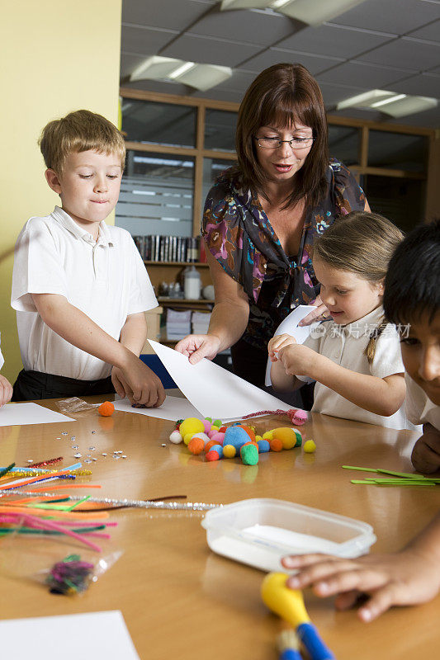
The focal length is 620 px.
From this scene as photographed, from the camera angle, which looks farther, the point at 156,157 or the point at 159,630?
the point at 156,157

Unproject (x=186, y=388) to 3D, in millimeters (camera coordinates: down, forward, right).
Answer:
(124, 1324, -71)

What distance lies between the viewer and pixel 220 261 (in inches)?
67.8

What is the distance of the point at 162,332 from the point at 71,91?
3.62 metres

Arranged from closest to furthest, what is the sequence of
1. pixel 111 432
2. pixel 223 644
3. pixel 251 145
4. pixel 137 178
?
pixel 223 644, pixel 111 432, pixel 251 145, pixel 137 178

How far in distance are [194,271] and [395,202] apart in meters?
2.71

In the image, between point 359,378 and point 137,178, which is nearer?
point 359,378

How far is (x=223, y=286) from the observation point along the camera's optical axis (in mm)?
1742

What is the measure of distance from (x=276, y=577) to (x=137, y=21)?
4.43 m

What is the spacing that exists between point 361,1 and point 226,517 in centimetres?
403

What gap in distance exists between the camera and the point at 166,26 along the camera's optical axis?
431 cm

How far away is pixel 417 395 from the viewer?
111cm

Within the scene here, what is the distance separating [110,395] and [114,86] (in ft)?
4.78

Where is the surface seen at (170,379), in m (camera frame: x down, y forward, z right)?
(0.16, 1.93, -0.15)

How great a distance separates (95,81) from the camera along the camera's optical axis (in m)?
2.46

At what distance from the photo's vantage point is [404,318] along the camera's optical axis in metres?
0.85

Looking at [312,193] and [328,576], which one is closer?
[328,576]

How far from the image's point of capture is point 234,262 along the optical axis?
1.73 m

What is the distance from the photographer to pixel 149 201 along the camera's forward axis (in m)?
6.30

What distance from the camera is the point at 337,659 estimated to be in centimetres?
43

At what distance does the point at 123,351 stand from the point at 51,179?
55 centimetres

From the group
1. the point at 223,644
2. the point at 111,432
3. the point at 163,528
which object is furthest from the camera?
the point at 111,432

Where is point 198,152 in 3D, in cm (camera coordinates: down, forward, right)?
(-182, 634, -22)
